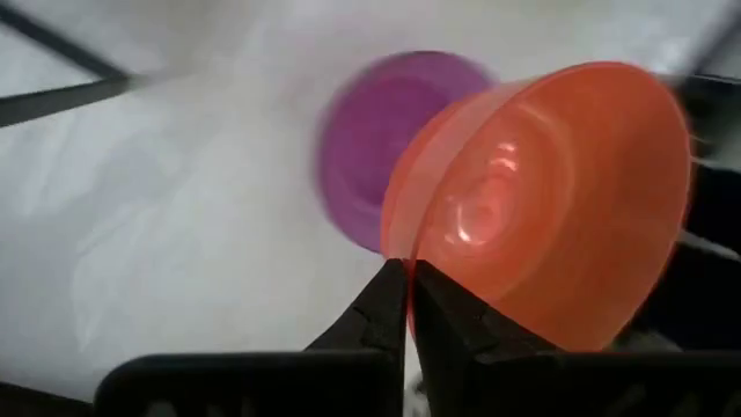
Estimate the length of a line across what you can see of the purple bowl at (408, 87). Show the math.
Actual size ≈ 13.5 cm
Opposite edges: (329, 214), (441, 52)
Apparent size = √((441 − 329)² + (214 − 52)²) = 197 px
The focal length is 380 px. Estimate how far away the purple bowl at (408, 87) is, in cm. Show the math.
Depth = focal length × actual size ÷ apparent size = 380 × 13.5 ÷ 197 = 26.0 cm
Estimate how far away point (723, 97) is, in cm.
25.3
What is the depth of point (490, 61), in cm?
25.9
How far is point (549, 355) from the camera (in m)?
0.038
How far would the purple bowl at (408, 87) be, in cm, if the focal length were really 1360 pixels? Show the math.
Depth = focal length × actual size ÷ apparent size = 1360 × 13.5 ÷ 197 = 93.2 cm
